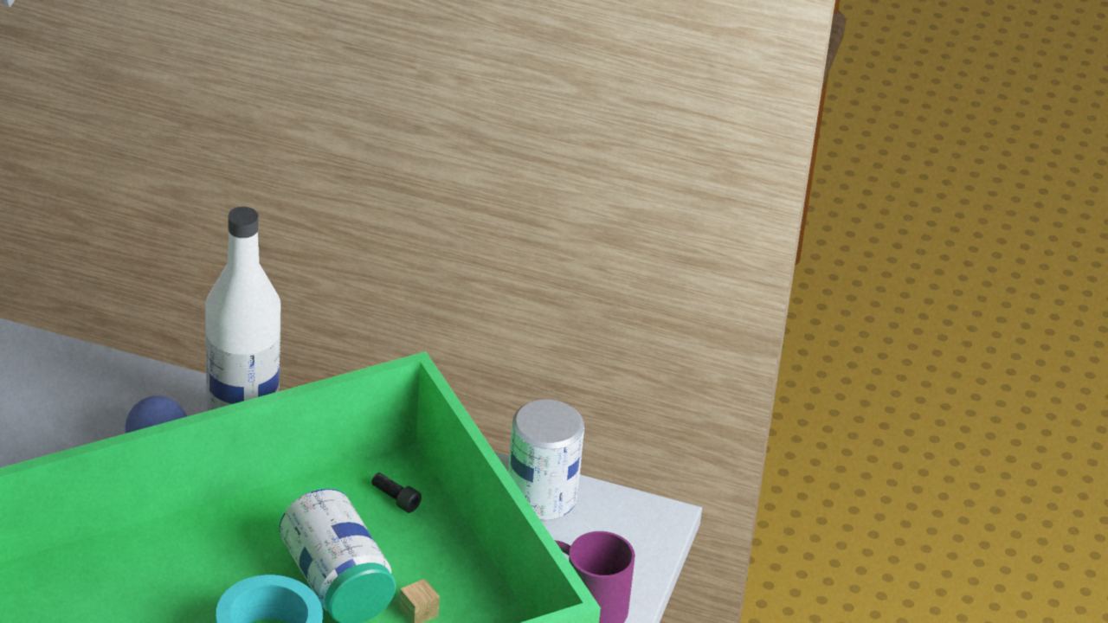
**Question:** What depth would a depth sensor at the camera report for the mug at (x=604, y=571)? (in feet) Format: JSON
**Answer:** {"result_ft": 10.3}

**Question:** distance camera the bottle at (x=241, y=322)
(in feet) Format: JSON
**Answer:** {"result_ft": 10.3}

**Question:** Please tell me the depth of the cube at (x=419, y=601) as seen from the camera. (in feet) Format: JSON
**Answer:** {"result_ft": 10.1}

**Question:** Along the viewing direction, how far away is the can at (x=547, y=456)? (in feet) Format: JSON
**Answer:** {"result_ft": 10.4}

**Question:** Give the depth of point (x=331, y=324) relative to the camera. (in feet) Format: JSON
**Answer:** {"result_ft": 12.0}

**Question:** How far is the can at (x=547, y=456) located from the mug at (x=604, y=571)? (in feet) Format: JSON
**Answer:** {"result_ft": 0.4}

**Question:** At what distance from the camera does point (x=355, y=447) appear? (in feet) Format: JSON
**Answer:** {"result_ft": 10.7}

